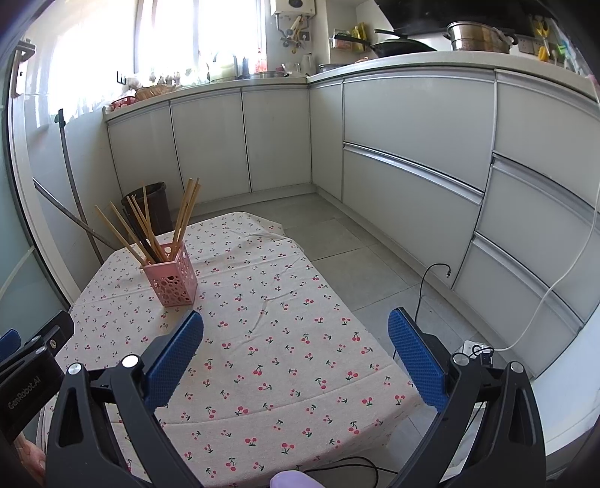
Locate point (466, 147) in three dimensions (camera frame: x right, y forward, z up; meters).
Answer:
(0.445, 0.438, 0.262)

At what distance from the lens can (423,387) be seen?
0.224 ft

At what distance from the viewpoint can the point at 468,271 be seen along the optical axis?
53.5cm

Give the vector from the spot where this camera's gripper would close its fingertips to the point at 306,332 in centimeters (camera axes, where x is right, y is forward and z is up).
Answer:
(1.5, 21.3, -9.4)

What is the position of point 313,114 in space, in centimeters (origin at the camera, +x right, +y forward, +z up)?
(10.3, 120.9, 79.3)

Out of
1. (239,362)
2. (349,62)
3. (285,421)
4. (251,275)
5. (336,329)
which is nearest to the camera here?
(285,421)

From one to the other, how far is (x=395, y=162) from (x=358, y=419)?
780 millimetres

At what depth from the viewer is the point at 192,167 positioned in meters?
1.176

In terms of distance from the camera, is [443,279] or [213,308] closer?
[213,308]

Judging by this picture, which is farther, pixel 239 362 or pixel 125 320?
pixel 125 320

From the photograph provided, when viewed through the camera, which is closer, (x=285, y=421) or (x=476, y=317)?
(x=285, y=421)

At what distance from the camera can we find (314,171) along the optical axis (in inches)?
55.92

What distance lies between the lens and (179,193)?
4.004 feet

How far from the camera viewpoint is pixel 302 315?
1.219ft

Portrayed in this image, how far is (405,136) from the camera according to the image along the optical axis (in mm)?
643

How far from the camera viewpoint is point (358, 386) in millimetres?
257

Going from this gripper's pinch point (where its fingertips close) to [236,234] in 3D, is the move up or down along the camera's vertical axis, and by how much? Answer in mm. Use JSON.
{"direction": "up", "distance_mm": 73}

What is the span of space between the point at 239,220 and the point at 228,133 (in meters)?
0.772

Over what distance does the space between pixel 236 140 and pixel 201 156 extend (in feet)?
0.724

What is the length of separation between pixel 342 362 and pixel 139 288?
1.468 feet

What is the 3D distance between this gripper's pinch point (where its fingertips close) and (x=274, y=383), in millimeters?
204

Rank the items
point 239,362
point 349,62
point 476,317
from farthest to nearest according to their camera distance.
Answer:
point 349,62 → point 476,317 → point 239,362

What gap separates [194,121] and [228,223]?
81.2cm

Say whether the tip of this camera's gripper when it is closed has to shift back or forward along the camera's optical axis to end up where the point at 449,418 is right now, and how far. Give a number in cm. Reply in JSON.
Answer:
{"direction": "back", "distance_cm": 9.1}

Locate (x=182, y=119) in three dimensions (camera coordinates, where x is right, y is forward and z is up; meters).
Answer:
(-0.617, 1.010, 0.697)

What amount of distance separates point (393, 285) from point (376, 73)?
0.797 metres

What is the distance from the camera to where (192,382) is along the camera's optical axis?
0.871 feet
